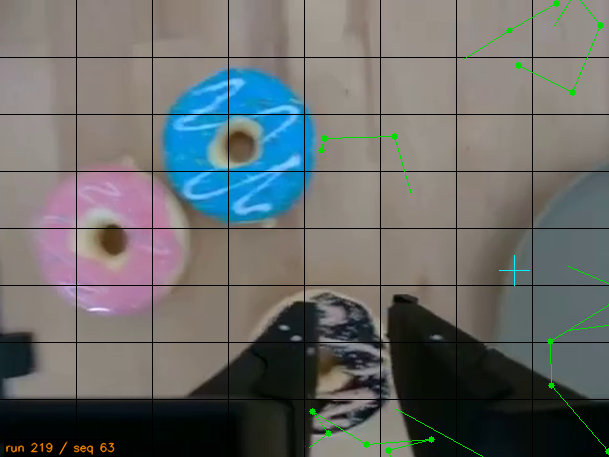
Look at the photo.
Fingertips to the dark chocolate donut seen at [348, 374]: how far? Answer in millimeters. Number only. 135
